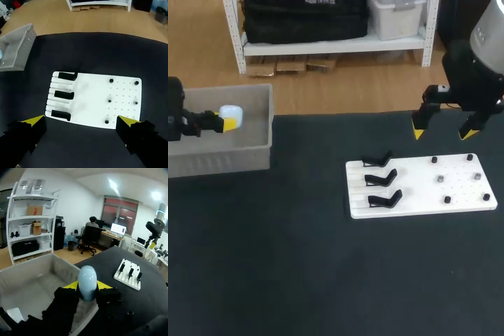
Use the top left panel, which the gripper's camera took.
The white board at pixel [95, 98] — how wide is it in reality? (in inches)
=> 6.3
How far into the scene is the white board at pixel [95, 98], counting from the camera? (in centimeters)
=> 28.4
